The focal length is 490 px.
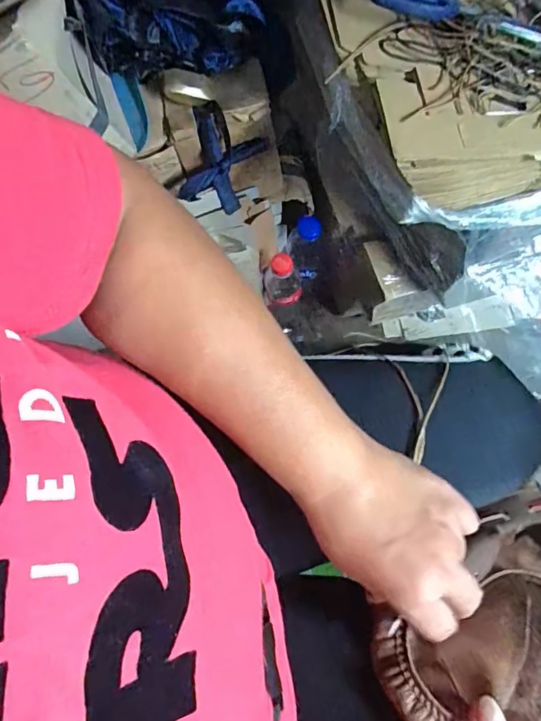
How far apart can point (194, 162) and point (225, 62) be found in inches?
4.26

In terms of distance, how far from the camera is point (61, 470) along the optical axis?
15.2cm

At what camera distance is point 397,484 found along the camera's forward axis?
11.32 inches

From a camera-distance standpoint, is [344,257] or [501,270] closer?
[501,270]

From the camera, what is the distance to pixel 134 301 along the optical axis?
254 millimetres

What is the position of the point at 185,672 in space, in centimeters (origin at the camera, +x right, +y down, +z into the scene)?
(-3.0, 11.0, 18.4)

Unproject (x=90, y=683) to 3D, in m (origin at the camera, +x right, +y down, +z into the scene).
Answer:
(-0.051, 0.091, 0.149)

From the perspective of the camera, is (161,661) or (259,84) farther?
(259,84)

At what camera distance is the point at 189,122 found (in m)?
0.489

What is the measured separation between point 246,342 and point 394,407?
12.9 cm

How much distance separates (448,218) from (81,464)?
356mm

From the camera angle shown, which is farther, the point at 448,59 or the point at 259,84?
the point at 259,84

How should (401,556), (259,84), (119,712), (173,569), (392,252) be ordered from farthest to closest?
(392,252) → (259,84) → (401,556) → (173,569) → (119,712)

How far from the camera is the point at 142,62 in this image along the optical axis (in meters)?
0.494

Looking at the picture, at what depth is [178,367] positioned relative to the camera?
0.270 meters

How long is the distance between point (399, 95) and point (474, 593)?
14.48 inches

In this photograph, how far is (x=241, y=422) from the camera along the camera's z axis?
28.1cm

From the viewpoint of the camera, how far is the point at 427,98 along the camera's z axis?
0.390m

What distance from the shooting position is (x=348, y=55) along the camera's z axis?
1.316 ft

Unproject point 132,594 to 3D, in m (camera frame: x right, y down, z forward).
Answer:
(-0.043, 0.073, 0.163)

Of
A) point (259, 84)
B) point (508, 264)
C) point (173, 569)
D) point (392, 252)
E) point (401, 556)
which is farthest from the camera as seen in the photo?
point (392, 252)

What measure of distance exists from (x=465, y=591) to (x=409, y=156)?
30.7 centimetres

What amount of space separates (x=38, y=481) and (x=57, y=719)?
62 millimetres
